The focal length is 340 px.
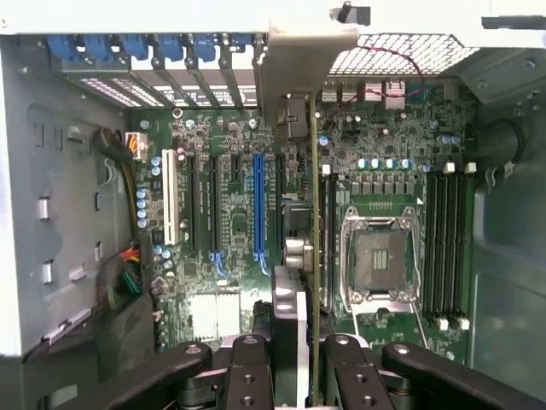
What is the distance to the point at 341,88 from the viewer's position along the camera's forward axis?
0.967ft

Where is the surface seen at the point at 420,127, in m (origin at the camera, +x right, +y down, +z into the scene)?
(0.139, -0.076, 0.314)

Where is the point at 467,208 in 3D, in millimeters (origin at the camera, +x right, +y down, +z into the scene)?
(188, 0, 320)

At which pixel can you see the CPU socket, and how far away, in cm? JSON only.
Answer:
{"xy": [380, 261], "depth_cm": 32.2}

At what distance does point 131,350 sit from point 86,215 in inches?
4.27

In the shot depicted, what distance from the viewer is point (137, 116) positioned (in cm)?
30.9

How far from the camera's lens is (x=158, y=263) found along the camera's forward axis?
31.6cm

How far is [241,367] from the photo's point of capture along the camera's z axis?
0.09 meters

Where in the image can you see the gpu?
[312, 256]

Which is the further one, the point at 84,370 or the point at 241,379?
the point at 84,370

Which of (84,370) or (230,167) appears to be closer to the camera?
(84,370)

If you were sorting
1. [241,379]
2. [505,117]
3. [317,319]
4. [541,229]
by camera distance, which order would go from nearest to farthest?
1. [241,379]
2. [317,319]
3. [541,229]
4. [505,117]

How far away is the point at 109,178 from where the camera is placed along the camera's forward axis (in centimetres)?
26.5

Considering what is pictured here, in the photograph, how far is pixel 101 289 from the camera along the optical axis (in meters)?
0.25

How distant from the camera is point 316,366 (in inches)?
4.30

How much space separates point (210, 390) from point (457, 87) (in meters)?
0.30

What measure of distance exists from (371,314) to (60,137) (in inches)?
11.63

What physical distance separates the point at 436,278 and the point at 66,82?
1.130ft

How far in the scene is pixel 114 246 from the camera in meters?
0.28
